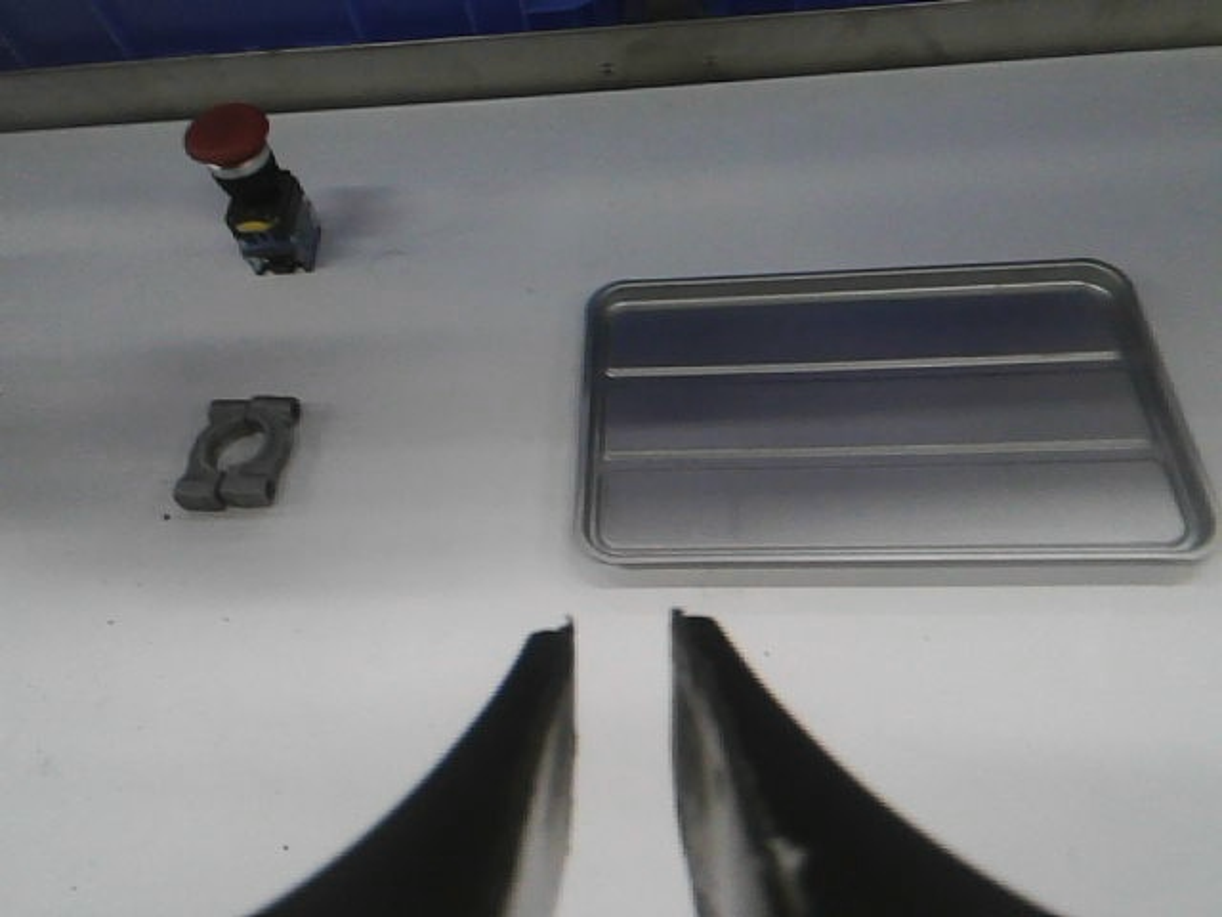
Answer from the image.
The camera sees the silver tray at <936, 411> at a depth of 39 cm.
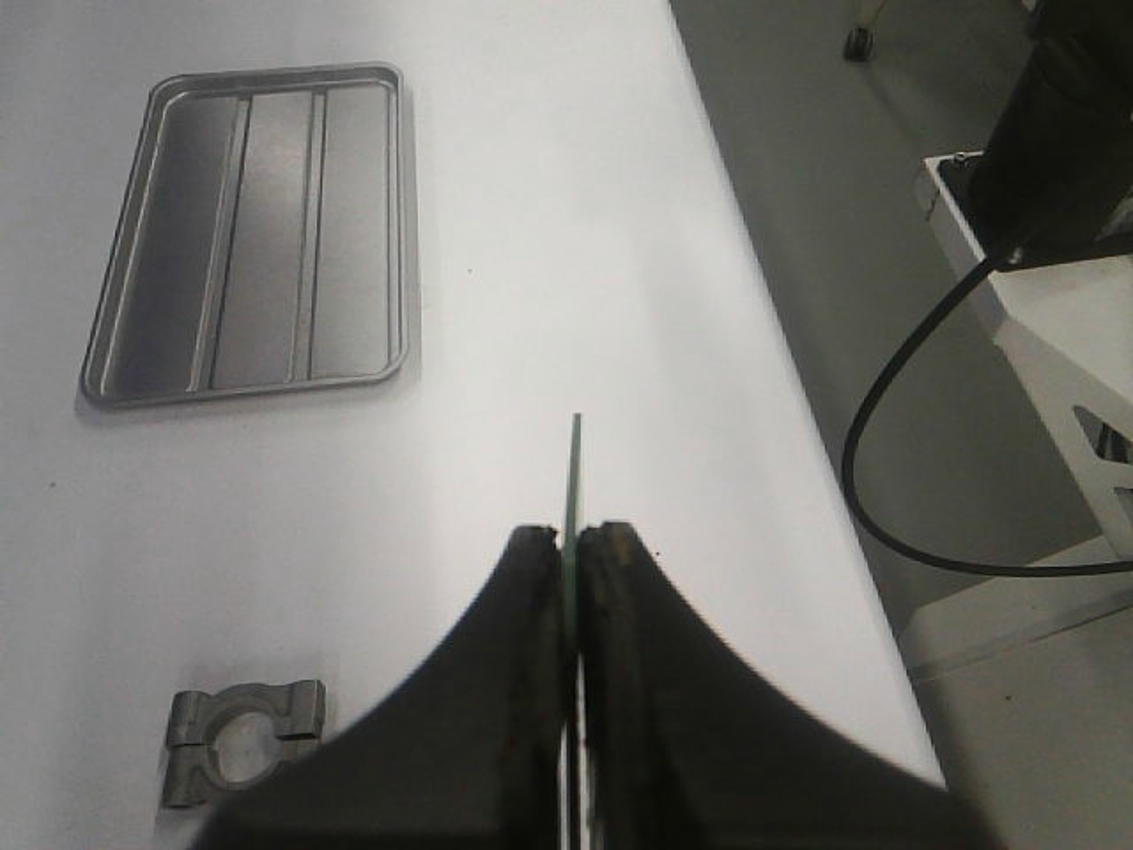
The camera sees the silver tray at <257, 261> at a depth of 45 cm.
